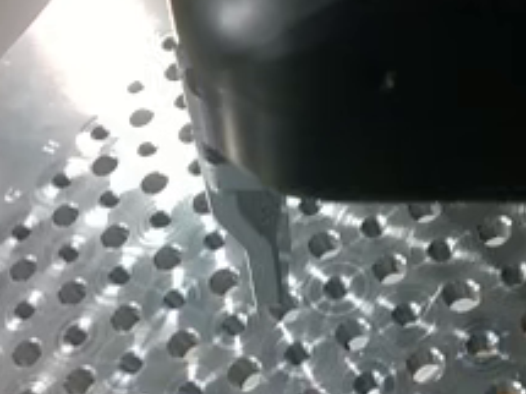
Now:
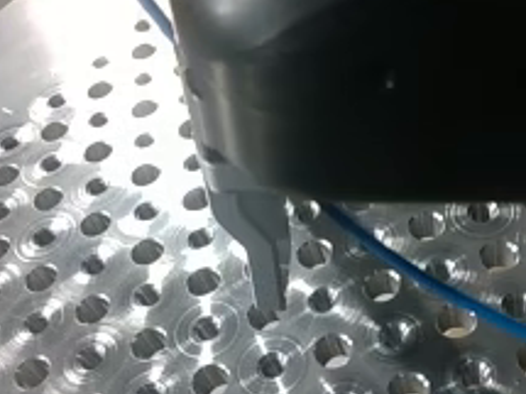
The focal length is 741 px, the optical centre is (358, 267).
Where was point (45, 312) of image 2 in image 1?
[82, 324]
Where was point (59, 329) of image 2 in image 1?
[98, 338]
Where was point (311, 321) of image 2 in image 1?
[329, 309]
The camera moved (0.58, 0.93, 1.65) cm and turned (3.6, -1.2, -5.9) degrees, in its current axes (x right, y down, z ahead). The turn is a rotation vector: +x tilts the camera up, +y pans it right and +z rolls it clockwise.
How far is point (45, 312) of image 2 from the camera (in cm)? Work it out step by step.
Match in image 1: (82, 324)
Lens distortion: small
Without the rotation = (82, 324) rotated by (-3.6, 1.2, 5.9) degrees = (91, 343)
Disparity in x = 91 - 45 = 46 px
Pixels from centre = 91 - 358 = -267 px
Depth = (focal length * move right - pixels from centre * move ahead) / disparity = (741 * 0.58 - (-267) * 1.65) / 46 = (429.78 - (-440.55)) / 46 = 870.33 / 46 = 18.9 cm
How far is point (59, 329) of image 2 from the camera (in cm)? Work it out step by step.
Match in image 1: (98, 338)
Lens distortion: small
Without the rotation = (98, 338) rotated by (-3.6, 1.2, 5.9) degrees = (105, 358)
Disparity in x = 105 - 59 = 46 px
Pixels from centre = 105 - 358 = -253 px
Depth = (focal length * move right - pixels from centre * move ahead) / disparity = (741 * 0.58 - (-253) * 1.65) / 46 = (429.78 - (-417.45)) / 46 = 847.23 / 46 = 18.4 cm
